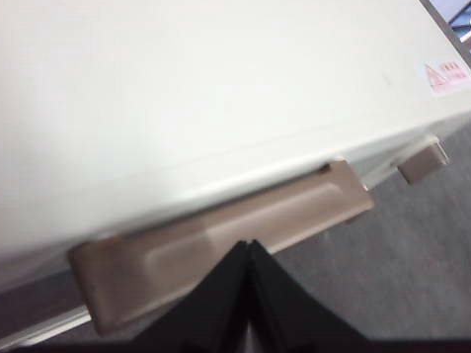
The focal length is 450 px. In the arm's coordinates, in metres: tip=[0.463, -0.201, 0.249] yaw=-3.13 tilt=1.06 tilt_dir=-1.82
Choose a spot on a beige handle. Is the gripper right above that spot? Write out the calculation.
Beige handle: at (221, 243)
Spot straight below the gripper: (216, 303)
Offset right in the image ≈ 0.006 m
Offset up in the image ≈ 0.028 m
Image right, in the arm's axes = (cos(yaw), sin(yaw)) = (cos(-3.13), sin(-3.13)) = (-1.000, -0.012)
Image up, in the arm's axes = (-sin(yaw), cos(yaw)) = (0.012, -1.000)
Move = offset right * image right + offset up * image up = 0.006 * (-1.000, -0.012) + 0.028 * (0.012, -1.000) = (-0.006, -0.028) m
New position = tip + move = (0.463, -0.201) + (-0.006, -0.028) = (0.457, -0.229) m
Length of the move = sqrt((-0.006)^2 + (-0.028)^2) = 0.029 m
Lined up (within 0.02 m)? 0.029 >= 0.02, so no
